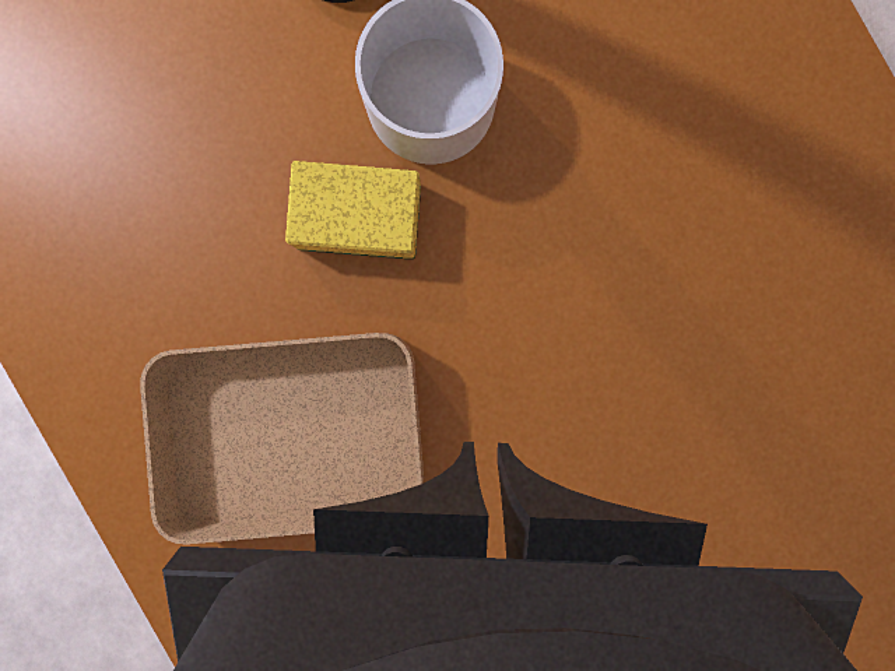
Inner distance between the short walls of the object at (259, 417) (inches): 8.0 in
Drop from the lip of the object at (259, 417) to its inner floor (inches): 1.3 in
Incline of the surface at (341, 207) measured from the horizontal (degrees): 0°
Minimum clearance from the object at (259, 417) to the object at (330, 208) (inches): 2.5 in
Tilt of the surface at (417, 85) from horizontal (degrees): 0°
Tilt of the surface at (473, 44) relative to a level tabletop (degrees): 89°
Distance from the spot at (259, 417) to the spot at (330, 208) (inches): 7.2 in
